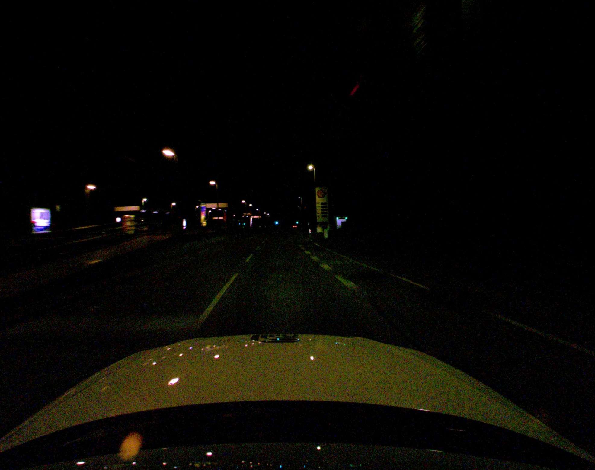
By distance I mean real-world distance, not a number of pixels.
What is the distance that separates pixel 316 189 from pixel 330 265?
29.0 metres

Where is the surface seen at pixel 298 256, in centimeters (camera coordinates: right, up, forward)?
(4, -100, 1403)

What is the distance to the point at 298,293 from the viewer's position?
640 centimetres

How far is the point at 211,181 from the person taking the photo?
2390 cm

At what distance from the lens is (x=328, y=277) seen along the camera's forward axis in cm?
816

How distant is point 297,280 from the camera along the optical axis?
25.8 ft

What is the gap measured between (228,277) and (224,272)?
0.96 m

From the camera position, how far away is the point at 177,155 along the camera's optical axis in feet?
46.1

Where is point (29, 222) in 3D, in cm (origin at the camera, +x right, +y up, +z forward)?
(-3877, 166, 3907)

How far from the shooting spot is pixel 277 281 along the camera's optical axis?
7730 mm

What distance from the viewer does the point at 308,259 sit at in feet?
41.7

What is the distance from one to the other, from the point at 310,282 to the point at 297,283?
1.32 feet

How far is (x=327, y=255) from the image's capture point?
14.2 meters

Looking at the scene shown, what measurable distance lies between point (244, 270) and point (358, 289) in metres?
4.21

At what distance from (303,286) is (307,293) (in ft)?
2.15

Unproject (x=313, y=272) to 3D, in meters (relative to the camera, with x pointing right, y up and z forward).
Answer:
(0.47, -1.12, 9.12)

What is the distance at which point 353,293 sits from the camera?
6.33 metres
